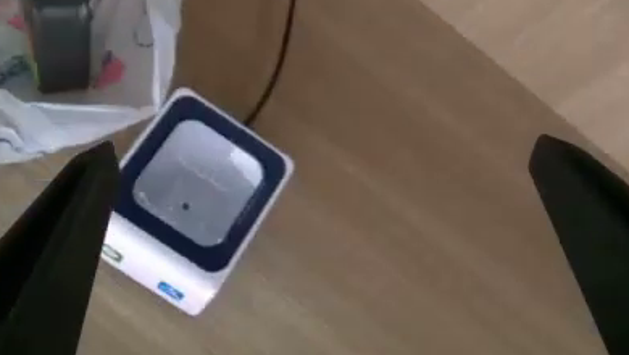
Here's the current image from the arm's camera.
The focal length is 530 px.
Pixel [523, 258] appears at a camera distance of 49.6 cm.
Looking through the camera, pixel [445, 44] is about 56.6 cm away.
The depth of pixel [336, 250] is 42.2 cm.
